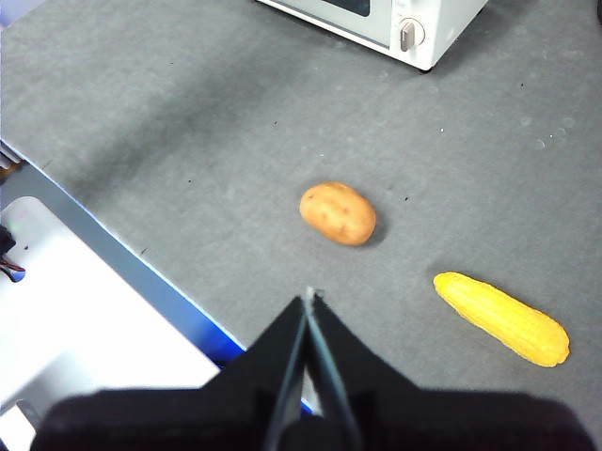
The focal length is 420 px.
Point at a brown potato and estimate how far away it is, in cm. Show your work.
Pixel: (339, 214)
Opposite edges: (307, 190), (371, 235)
Apparent span = √((371 − 307)² + (235 − 190)²) = 78 px
Physical span ≈ 9.0 cm
Distance = focal length × physical span / apparent span = 420 × 9.0 / 78 = 48.5 cm
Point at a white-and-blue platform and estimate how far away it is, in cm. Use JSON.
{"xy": [85, 310], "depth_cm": 48.9}
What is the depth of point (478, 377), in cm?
41.6
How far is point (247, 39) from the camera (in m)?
0.68
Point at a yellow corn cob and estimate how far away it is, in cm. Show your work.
Pixel: (500, 318)
Opposite edges: (489, 334), (514, 298)
Apparent span = √((514 − 489)² + (334 − 298)²) = 44 px
Physical span ≈ 4.3 cm
Distance = focal length × physical span / apparent span = 420 × 4.3 / 44 = 41.0 cm
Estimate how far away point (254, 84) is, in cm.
63.2
